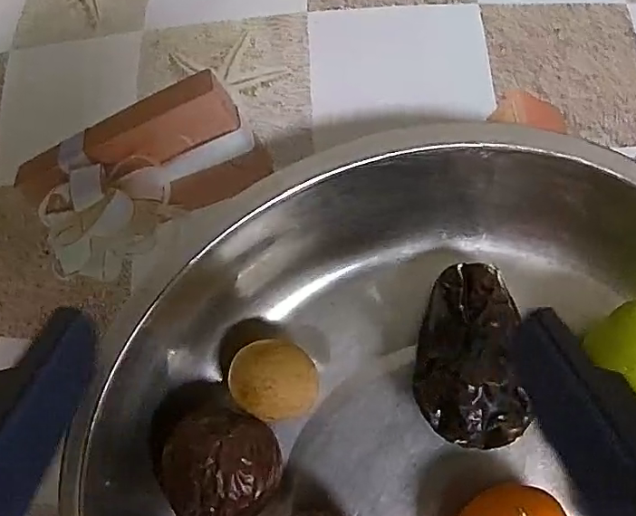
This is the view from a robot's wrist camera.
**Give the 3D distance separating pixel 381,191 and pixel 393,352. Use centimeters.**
5.2 cm

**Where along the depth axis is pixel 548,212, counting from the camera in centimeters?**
16.8 cm

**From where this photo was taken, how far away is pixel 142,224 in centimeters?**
19.2 cm

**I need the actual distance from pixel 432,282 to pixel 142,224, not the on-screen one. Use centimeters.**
10.2 cm

